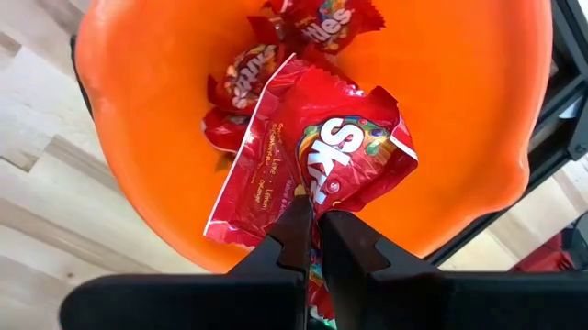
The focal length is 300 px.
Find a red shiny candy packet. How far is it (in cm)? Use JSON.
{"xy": [327, 22], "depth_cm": 16.9}
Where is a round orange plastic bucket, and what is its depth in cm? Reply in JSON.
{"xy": [457, 55], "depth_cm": 13.6}
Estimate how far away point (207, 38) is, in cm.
19.0
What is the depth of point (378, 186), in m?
0.100
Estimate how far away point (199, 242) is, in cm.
12.8
